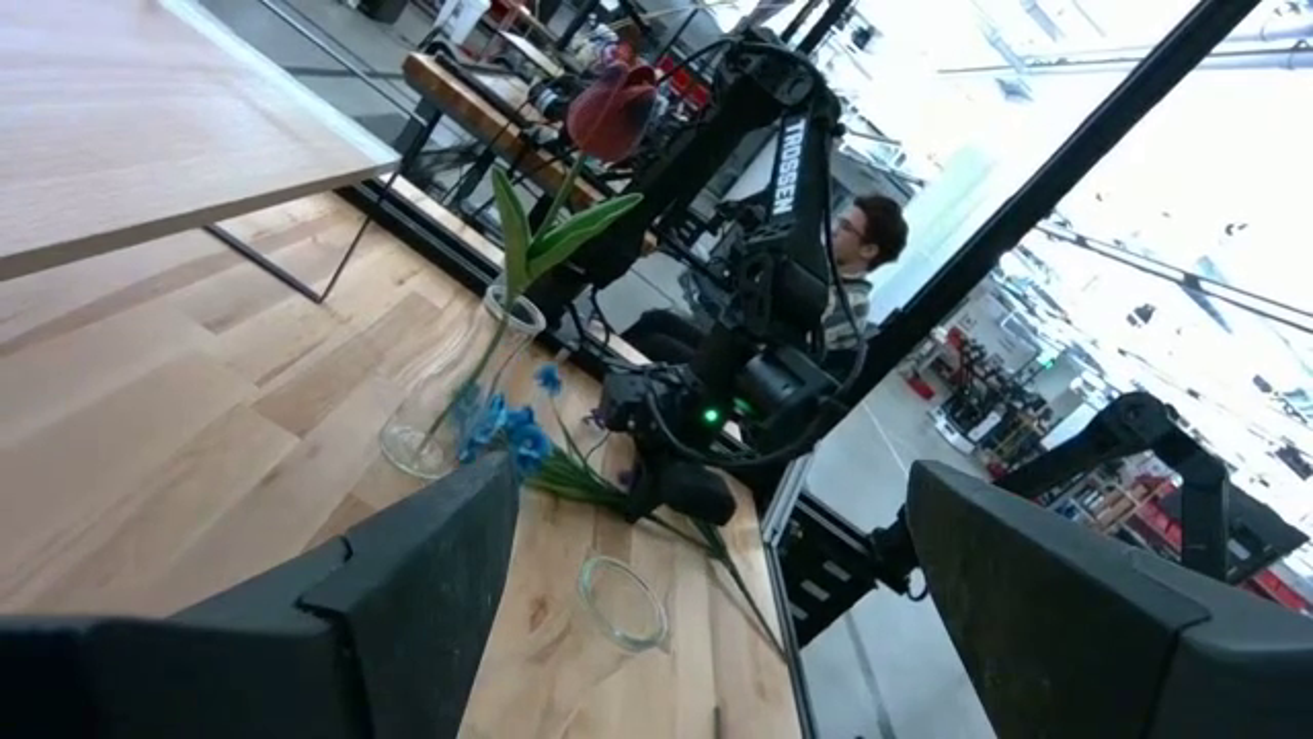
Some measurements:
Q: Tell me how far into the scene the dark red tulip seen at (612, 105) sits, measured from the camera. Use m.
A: Around 0.311 meters.
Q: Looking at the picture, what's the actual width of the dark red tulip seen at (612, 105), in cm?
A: Probably around 3.3 centimeters.
